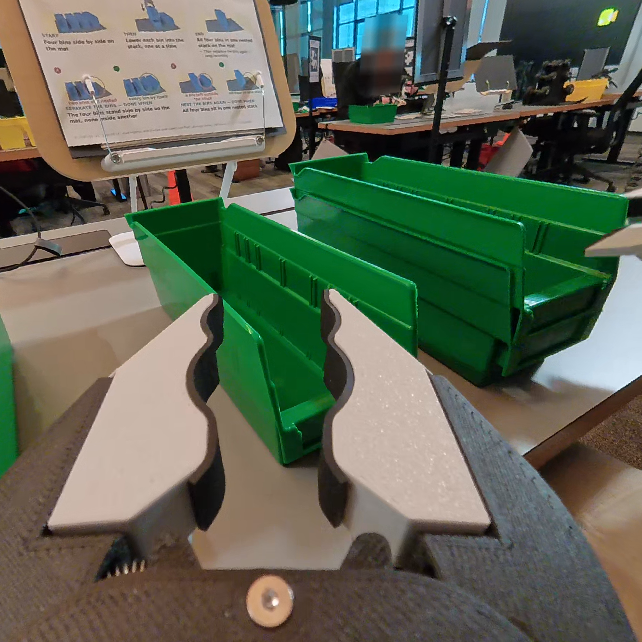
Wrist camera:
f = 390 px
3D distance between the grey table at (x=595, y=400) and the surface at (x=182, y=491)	323 mm
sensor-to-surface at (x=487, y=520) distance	66 mm
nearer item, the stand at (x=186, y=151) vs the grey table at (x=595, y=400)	the grey table
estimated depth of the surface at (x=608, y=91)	4239 mm
